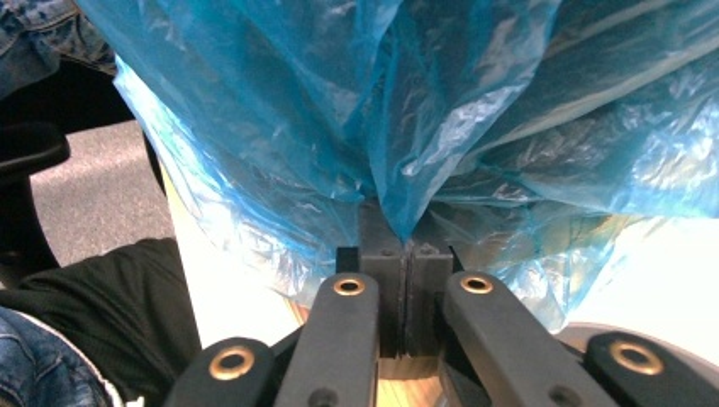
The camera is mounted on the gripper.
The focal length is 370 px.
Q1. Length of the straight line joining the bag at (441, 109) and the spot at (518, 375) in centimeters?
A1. 7.3

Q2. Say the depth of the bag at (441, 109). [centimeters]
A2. 10.4

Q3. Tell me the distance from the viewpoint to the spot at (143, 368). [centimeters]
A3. 32.9

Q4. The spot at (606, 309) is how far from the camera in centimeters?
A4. 28.6

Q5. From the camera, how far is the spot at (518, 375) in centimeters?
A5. 5.3

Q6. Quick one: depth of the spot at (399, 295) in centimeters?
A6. 8.4

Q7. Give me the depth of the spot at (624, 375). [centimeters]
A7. 5.4

